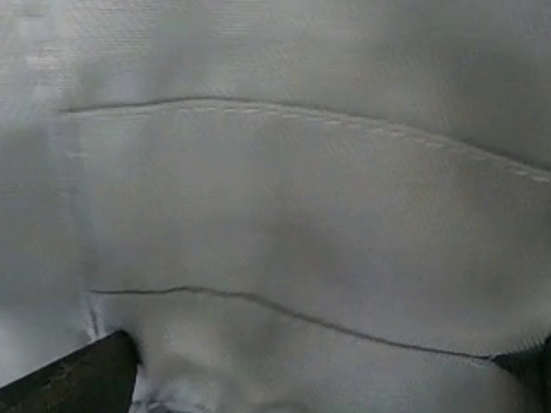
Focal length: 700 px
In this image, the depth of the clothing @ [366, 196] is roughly 4.8 inches.
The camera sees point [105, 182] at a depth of 5.4 inches.
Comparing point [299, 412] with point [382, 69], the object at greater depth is point [299, 412].
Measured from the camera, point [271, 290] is 5.5 inches away.
